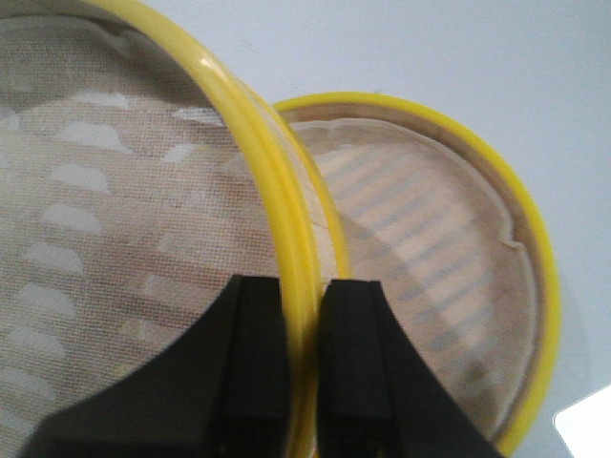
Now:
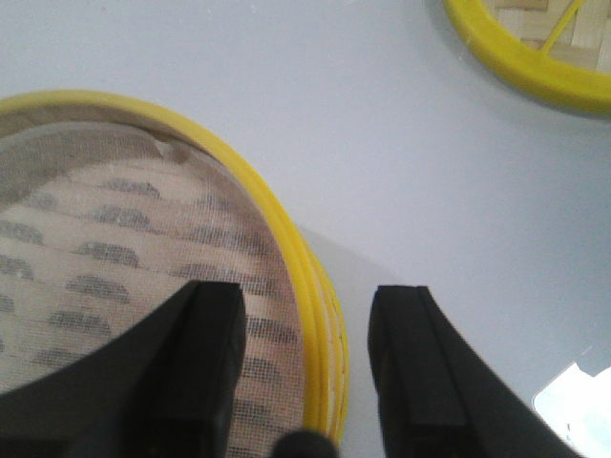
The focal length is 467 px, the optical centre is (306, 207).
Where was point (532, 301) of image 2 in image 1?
out of view
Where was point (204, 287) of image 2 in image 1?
on the gripper
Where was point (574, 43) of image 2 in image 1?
out of view
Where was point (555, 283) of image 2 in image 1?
out of view
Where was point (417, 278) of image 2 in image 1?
out of view
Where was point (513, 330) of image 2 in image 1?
out of view
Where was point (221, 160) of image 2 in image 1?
moved
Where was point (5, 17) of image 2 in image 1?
out of view
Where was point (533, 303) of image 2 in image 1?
out of view
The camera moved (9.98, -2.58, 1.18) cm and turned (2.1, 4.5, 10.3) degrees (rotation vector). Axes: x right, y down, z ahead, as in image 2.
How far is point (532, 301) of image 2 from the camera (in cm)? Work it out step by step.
In image 1: out of view, so can't triangulate
Estimated depth ≈ 25.8 cm
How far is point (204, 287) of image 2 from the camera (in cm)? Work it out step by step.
In image 1: it moves with the camera, so can't triangulate
Estimated depth ≈ 11.0 cm
